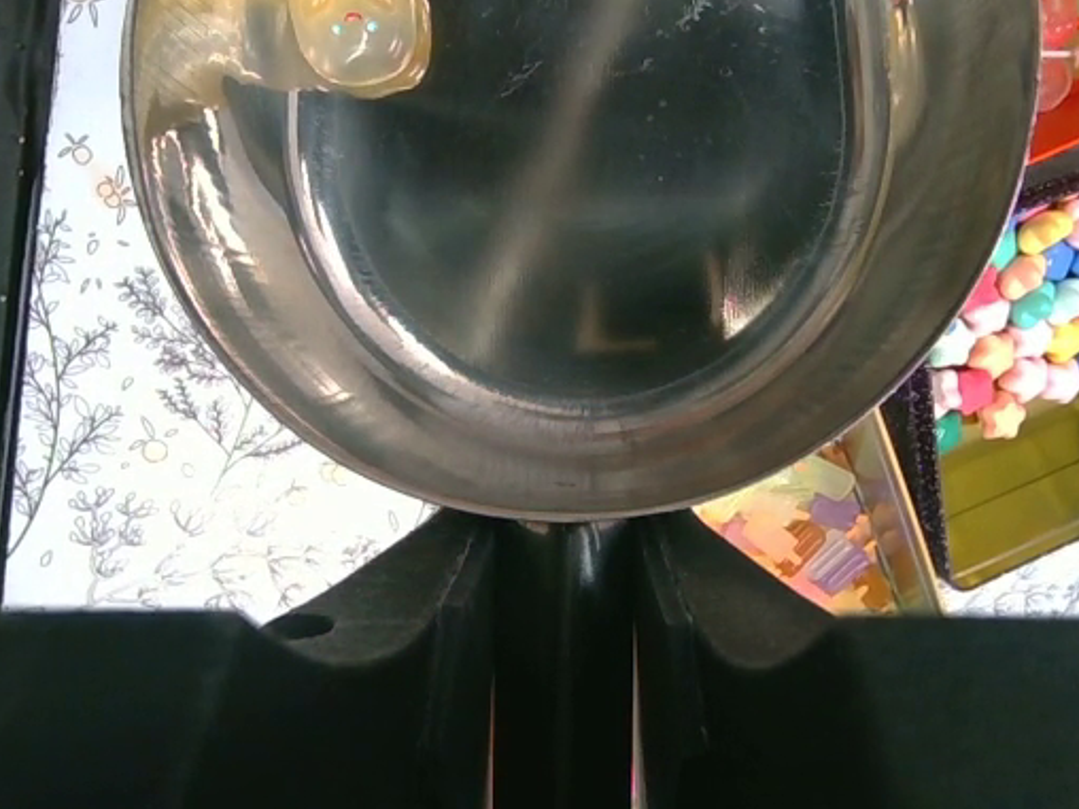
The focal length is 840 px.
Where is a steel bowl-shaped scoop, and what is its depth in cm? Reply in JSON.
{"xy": [687, 194], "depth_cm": 12.9}
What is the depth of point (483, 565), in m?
0.102
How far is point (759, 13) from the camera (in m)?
0.129
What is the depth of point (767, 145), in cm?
12.8
